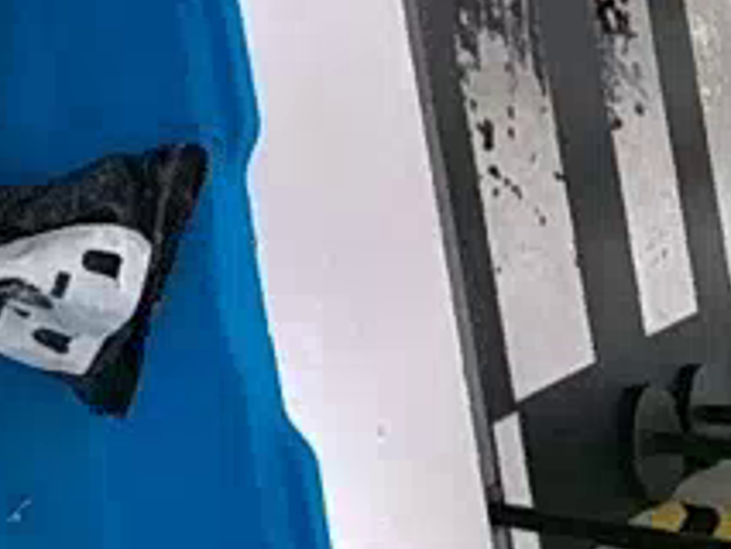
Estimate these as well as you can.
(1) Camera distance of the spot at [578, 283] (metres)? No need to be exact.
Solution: Roughly 2.10 metres.
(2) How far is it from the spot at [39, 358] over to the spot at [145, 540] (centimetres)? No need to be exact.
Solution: Roughly 8 centimetres in a straight line.
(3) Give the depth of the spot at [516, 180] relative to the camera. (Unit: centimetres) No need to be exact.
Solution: Around 192 centimetres.
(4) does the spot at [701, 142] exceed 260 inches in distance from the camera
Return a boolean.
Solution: False
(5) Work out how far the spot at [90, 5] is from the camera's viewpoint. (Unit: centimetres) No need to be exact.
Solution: It's 20 centimetres away.
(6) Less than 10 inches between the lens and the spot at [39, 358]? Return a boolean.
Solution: True
